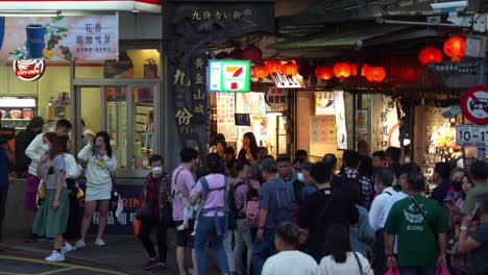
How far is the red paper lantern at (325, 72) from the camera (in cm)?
1864.1
